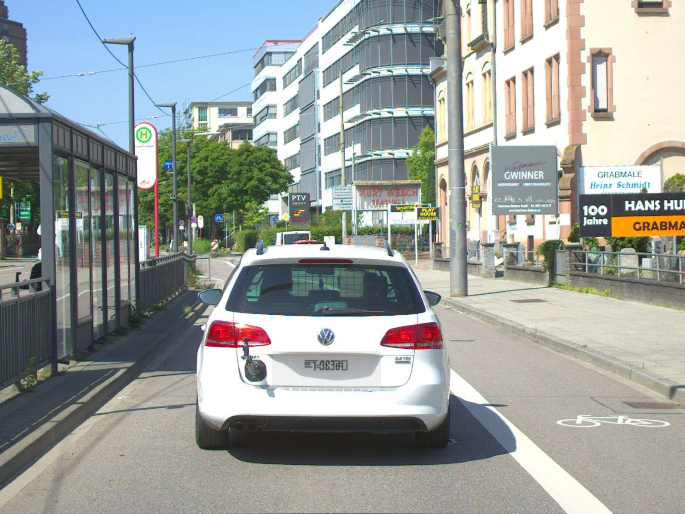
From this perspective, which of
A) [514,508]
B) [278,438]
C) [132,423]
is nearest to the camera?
[514,508]

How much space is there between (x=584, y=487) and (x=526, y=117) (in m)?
48.1

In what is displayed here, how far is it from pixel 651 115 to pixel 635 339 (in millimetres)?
29500

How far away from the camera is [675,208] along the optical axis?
1344 inches

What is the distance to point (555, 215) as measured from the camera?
5183 cm

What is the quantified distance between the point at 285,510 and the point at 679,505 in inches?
89.2

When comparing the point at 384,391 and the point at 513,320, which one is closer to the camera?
the point at 384,391

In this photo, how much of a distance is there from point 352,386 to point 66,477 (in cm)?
192

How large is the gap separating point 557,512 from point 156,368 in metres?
9.26

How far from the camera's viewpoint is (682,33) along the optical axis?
47.8 metres

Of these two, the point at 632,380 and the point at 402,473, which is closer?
the point at 402,473

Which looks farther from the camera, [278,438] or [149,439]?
[149,439]

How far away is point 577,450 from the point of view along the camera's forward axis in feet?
34.7

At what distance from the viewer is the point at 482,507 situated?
8.32 m

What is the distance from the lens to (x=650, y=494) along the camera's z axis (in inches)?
343

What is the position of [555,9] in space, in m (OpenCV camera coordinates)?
(7.36, -8.53, 50.85)

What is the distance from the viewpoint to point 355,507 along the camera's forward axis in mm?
8345

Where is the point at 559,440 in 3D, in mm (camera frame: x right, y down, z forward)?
(1640, 1373, 11087)

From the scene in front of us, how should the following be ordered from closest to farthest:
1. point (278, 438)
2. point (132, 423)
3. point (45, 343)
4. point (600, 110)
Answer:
point (278, 438), point (132, 423), point (45, 343), point (600, 110)

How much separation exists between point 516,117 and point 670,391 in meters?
44.2

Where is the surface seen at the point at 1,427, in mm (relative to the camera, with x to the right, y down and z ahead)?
(-2522, 1252, 10826)

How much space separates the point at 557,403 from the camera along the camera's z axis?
1358 cm

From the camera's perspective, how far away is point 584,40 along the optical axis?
47593mm
